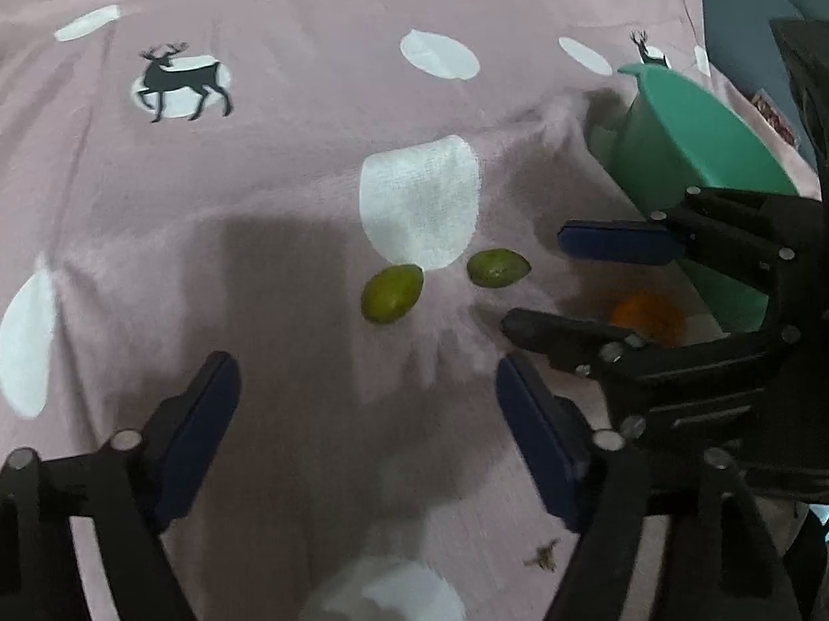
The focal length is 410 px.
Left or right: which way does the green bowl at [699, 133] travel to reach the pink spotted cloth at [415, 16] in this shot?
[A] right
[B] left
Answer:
B
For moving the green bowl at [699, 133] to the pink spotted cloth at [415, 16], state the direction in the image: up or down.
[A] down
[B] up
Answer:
B
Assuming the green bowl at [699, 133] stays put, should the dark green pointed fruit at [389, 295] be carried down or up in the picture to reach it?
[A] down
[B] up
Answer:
B
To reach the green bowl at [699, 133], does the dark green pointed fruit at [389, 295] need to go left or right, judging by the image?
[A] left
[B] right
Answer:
B
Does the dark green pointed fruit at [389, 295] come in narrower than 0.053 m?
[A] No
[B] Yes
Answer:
B
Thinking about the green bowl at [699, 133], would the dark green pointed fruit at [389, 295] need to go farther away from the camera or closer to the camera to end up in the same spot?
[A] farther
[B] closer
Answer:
A
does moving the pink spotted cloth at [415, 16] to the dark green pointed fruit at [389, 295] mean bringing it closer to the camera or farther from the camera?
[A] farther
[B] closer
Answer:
B
